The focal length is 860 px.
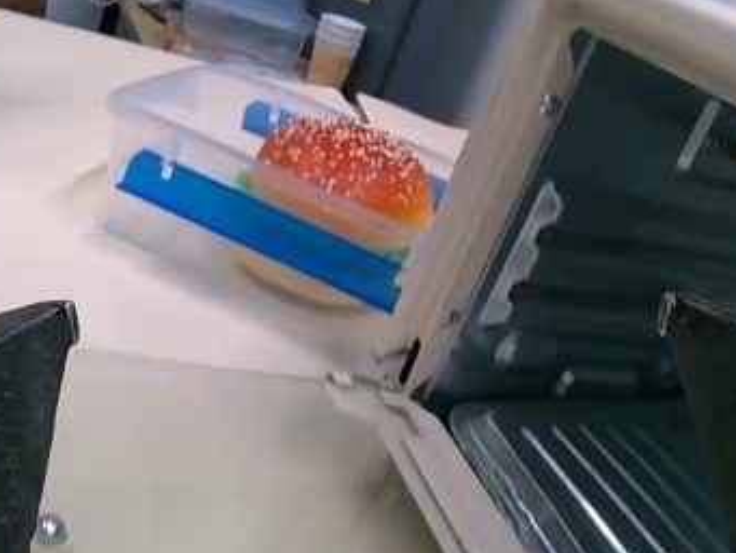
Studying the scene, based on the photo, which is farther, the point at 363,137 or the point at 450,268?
the point at 363,137

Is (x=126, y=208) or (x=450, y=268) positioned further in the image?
(x=126, y=208)

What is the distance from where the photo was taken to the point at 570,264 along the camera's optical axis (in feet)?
1.005

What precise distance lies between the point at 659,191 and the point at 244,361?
0.183 m

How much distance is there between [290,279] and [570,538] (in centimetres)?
19.7

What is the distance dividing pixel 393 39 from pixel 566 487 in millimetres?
796

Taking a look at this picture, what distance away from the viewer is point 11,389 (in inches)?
3.19

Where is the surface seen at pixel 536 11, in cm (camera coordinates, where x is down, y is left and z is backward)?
(-8.0, -5.1, -25.8)

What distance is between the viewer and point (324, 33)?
1.031 meters

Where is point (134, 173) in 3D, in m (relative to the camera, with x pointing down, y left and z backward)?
(-0.049, 0.110, -0.399)

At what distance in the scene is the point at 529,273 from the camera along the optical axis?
302 millimetres

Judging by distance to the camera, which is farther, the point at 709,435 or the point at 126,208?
the point at 126,208

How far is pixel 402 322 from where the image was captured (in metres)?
0.305

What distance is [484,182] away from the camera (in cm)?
28.3

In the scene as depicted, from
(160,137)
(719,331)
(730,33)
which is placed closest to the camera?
(719,331)

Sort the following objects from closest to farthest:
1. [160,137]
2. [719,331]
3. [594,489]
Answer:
[719,331] → [594,489] → [160,137]

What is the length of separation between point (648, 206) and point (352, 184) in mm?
169

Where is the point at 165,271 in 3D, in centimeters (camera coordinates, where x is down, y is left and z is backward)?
(-0.3, 10.1, -42.1)

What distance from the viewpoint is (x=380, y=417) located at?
28.8 centimetres

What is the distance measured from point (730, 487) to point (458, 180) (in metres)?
0.206

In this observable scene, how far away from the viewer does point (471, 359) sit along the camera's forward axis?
311 millimetres

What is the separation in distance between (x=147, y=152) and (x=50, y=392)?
32.2 centimetres

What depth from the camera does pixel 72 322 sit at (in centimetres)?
9.9
